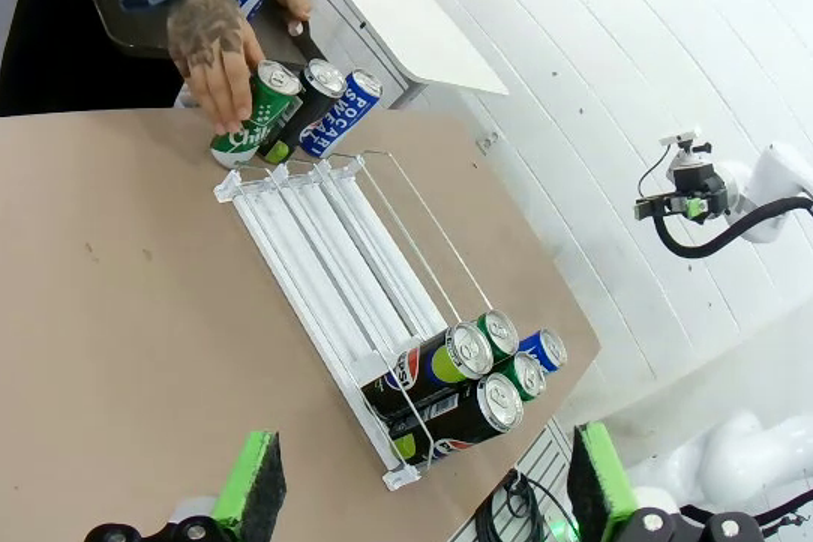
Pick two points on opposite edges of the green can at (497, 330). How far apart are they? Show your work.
Actual size ≈ 5.0 cm
Endpoints: (489, 312), (511, 357)
Size in the image = √((511 − 489)² + (357 − 312)²) = 50 px
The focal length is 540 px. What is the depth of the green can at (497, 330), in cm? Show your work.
Distance = focal length × actual size ÷ size in the image = 540 × 5.0 ÷ 50 = 54.0 cm
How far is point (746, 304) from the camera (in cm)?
151.5
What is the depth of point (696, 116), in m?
1.535
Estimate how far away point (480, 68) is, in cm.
151.8
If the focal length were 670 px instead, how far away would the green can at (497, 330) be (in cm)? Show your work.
Distance = focal length × actual size ÷ size in the image = 670 × 5.0 ÷ 50 = 67.0 cm
